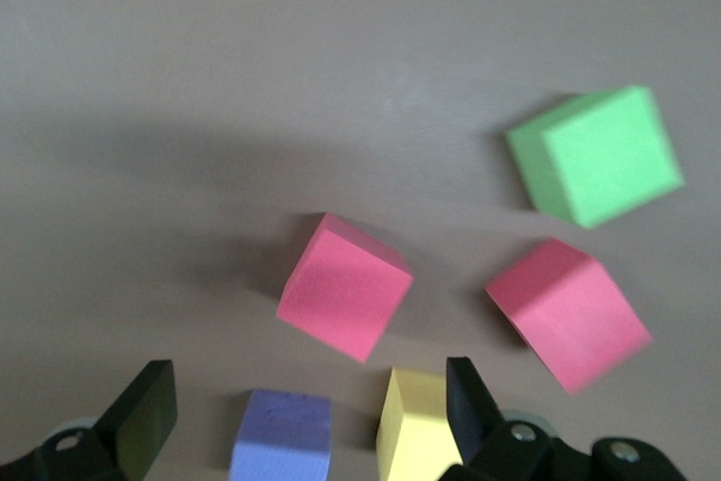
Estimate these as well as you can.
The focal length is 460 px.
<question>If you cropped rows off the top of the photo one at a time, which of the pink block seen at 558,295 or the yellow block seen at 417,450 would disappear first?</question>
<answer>the pink block</answer>
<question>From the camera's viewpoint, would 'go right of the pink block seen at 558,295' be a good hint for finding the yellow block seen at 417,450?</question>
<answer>no</answer>
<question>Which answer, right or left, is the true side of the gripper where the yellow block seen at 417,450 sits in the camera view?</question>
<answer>right</answer>
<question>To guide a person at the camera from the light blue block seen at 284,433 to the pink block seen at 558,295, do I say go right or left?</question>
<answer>right</answer>
